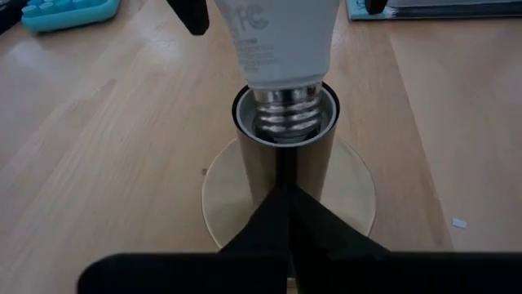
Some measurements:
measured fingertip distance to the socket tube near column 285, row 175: 0.013 m.
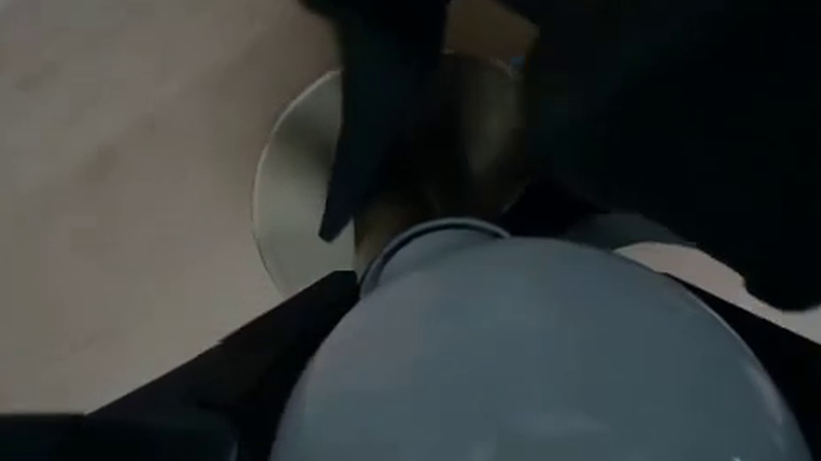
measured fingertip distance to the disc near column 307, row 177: 0.097 m.
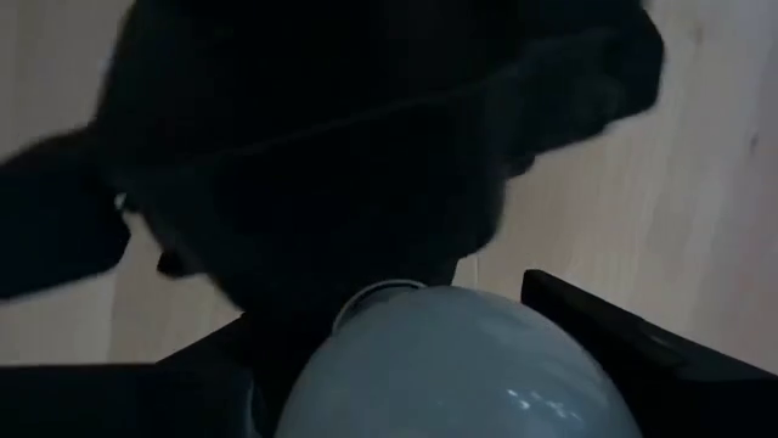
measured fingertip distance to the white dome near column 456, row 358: 0.049 m.
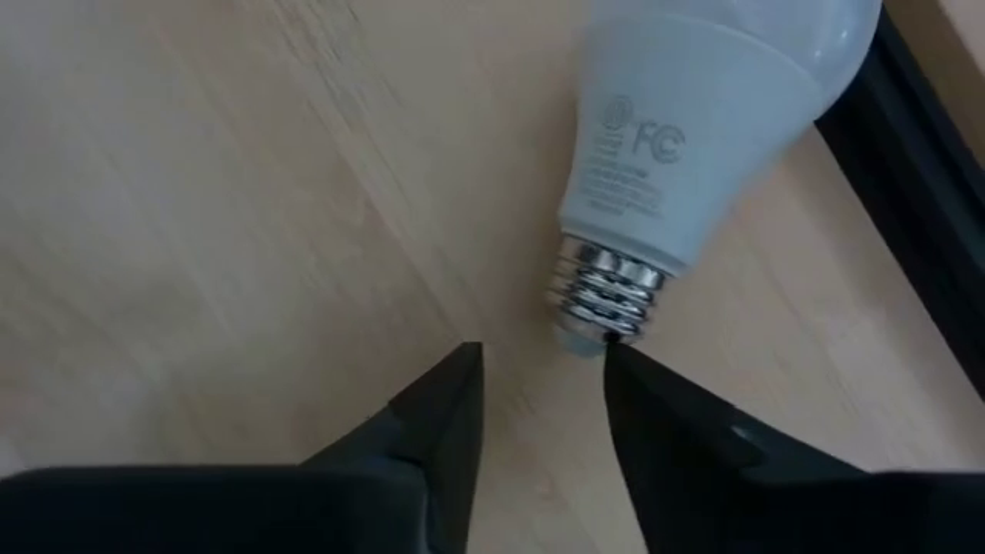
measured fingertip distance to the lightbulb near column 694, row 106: 0.059 m.
